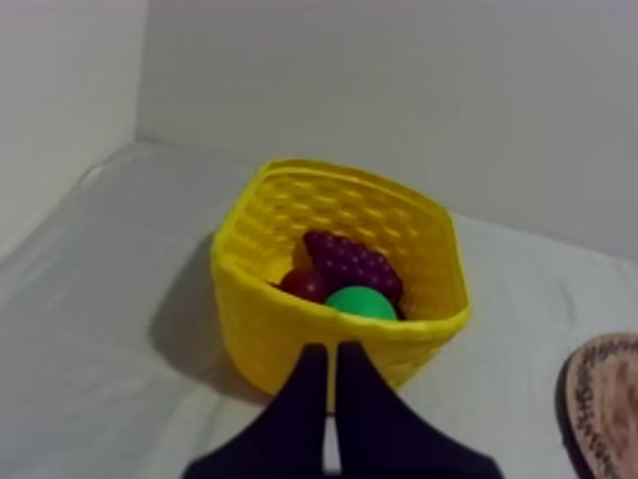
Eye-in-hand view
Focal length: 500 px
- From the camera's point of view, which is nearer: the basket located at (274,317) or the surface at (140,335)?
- The basket located at (274,317), I think.
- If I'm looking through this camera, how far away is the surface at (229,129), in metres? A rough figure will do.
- Roughly 0.73m.
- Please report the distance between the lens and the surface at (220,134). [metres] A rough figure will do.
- It's about 0.74m away.
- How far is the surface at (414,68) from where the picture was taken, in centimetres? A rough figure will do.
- Somewhere near 65cm.
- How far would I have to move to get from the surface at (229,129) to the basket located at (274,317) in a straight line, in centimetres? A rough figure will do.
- Looks like 48cm.
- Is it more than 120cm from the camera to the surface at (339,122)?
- nope
